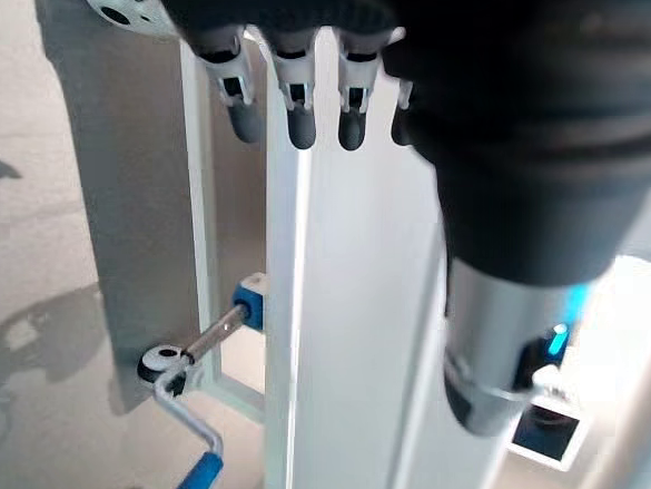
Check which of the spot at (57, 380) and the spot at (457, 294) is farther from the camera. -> spot at (57, 380)
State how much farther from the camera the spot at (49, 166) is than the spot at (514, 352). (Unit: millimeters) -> 474
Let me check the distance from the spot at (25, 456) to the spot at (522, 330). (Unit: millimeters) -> 825
